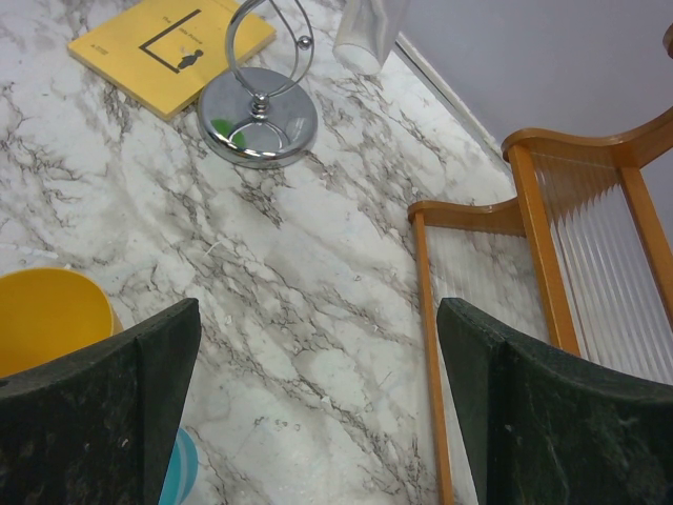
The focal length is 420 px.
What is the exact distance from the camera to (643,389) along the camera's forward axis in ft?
0.211

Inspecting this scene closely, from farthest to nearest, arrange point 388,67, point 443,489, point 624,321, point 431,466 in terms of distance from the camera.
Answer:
1. point 388,67
2. point 624,321
3. point 431,466
4. point 443,489

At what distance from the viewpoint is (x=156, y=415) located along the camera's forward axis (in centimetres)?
11.0

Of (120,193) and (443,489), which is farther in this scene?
(120,193)

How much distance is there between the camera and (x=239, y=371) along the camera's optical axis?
391 millimetres

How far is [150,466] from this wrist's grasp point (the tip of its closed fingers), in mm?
70

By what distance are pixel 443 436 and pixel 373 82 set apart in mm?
472

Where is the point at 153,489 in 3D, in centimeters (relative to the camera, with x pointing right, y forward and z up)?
(-4.9, 10.8, -6.2)

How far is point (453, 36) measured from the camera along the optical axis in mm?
599

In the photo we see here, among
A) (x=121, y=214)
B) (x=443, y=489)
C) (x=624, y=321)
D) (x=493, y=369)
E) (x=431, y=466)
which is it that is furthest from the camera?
(x=624, y=321)

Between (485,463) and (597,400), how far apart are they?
5.4 centimetres

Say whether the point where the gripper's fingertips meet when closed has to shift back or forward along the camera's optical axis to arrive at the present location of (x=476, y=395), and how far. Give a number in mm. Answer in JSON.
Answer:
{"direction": "back", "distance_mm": 39}

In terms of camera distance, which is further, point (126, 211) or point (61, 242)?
point (126, 211)

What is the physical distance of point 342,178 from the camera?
51.4 centimetres

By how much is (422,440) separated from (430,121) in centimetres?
42.2

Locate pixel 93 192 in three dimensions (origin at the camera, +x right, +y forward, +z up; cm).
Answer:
(-25.6, 42.9, 6.5)

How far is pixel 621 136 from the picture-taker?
1.235ft

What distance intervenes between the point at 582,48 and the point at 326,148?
32.2cm

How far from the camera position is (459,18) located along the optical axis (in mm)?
580

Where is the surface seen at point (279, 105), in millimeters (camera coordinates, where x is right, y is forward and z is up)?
(-73, 511, 184)

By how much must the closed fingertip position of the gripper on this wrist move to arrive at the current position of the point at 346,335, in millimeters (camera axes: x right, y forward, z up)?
(15, 283, -66)

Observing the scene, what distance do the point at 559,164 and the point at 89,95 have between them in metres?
0.520

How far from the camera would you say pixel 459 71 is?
620 millimetres

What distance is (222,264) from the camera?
431mm

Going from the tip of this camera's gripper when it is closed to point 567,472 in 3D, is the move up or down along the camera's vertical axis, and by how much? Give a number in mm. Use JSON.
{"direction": "down", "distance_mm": 19}

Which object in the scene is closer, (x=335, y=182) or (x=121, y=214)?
(x=121, y=214)
